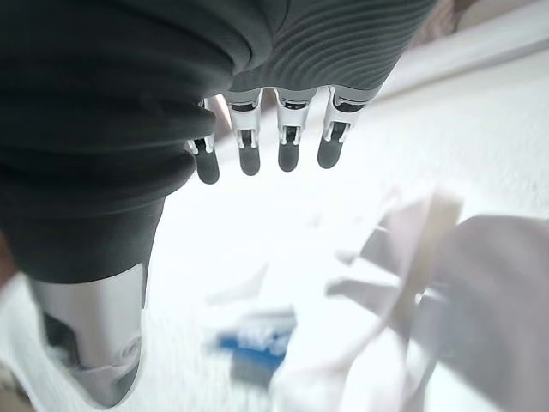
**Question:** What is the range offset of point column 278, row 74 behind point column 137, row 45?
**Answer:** ~48 millimeters

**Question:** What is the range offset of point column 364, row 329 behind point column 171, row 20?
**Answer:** ~95 millimeters

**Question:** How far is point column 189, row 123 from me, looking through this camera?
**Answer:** ~64 millimeters

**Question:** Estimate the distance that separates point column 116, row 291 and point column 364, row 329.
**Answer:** ~127 millimeters

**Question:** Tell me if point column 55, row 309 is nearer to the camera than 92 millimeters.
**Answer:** yes

